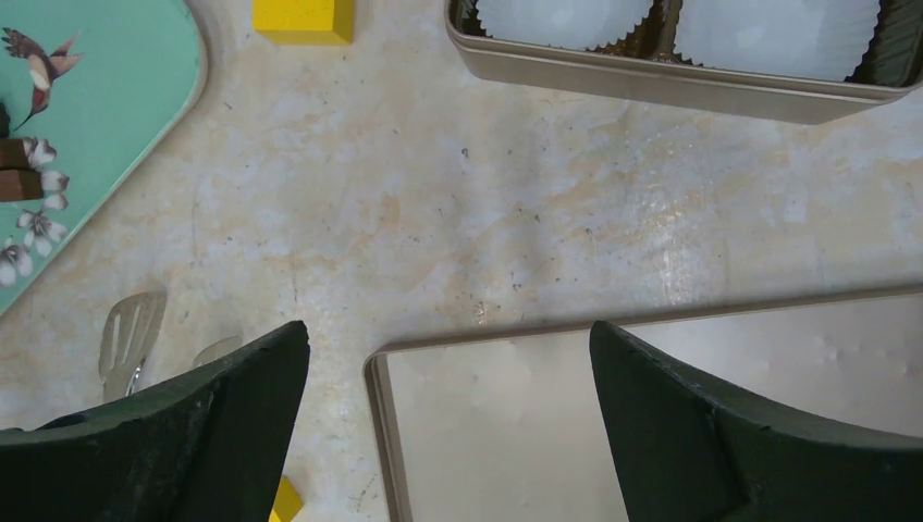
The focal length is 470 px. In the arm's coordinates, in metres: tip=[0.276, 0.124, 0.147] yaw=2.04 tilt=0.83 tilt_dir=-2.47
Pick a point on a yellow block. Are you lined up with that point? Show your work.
Yellow block: at (309, 22)
Spot straight below the gripper: (500, 285)
Gap right in the picture: about -0.104 m
Gap up in the picture: about 0.145 m
Picture right, in the arm's axes = (cos(yaw), sin(yaw)) = (cos(2.04), sin(2.04)) = (-0.452, 0.892)
Picture up, in the arm's axes = (-sin(yaw), cos(yaw)) = (-0.892, -0.452)
Move = gap right * picture right + gap up * picture up = -0.104 * (-0.452, 0.892) + 0.145 * (-0.892, -0.452) = (-0.082, -0.158) m
Target = tip + move = (0.276, 0.124) + (-0.082, -0.158) = (0.194, -0.034) m
Length of the move = sqrt((-0.082)^2 + (-0.158)^2) = 0.178 m
Lined up (within 0.02 m)? 0.178 >= 0.02, so no
